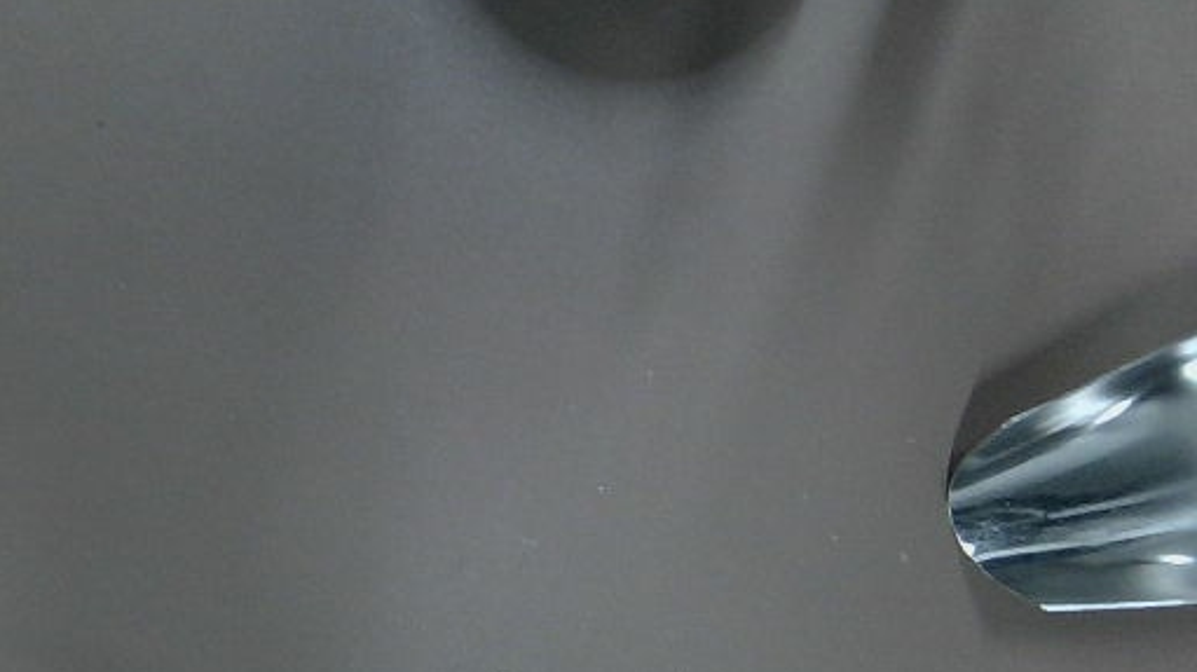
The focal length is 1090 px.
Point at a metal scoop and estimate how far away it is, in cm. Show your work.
Location: (1074, 502)
Endpoints: (1072, 392), (1072, 609)
Span in pixels = 609 - 392 = 217 px
True span ~ 8.0 cm
Distance from the camera = focal length * true span / span in pixels = 1090 * 8.0 / 217 = 40.2 cm
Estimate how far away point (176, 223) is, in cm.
39.5
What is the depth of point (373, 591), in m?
0.407
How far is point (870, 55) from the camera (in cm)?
40.6
